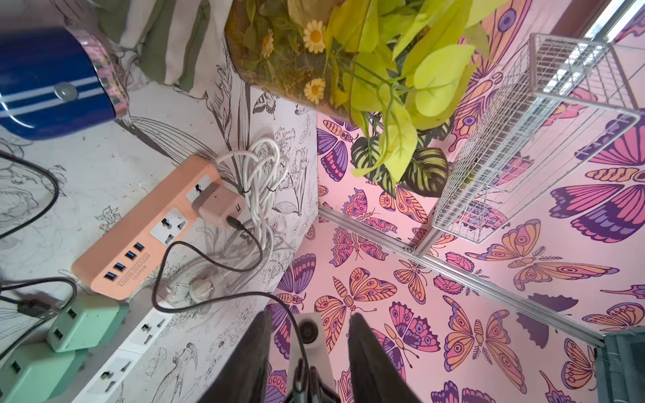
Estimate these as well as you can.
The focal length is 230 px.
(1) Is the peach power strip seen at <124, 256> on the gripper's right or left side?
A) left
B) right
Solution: A) left
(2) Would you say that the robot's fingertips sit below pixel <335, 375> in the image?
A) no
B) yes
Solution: A) no
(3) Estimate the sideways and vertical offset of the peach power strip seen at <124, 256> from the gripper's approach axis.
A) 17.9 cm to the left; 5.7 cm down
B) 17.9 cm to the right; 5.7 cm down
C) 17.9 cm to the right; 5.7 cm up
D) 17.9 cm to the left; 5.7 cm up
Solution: A) 17.9 cm to the left; 5.7 cm down
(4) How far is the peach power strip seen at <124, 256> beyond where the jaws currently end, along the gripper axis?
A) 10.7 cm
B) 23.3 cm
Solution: A) 10.7 cm
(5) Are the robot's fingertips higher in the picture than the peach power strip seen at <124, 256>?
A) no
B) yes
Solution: A) no
